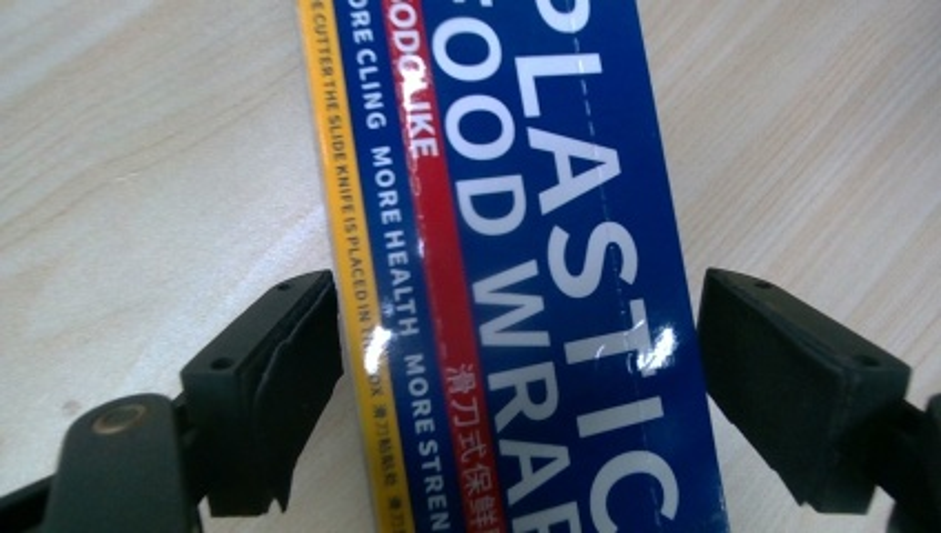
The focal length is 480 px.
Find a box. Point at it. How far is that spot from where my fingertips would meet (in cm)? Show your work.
Where the fingertips would meet: pixel (511, 298), depth ~ 11.4 cm
Box: pixel (524, 371), depth ~ 6.6 cm
Ahead = object depth - fingertip depth = 6.6 - 11.4 = -4.8 cm
Right of the fingertips ~ -0.2 cm
Down from the fingertips ~ 0.7 cm
Total distance = sqrt(ahead**2 + right**2 + down**2) = sqrt((-4.8)**2 + (-0.2)**2 + 0.7**2) = 4.9 cm
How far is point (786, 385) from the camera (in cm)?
7.0
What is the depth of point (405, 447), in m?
0.063
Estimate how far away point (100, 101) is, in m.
0.107
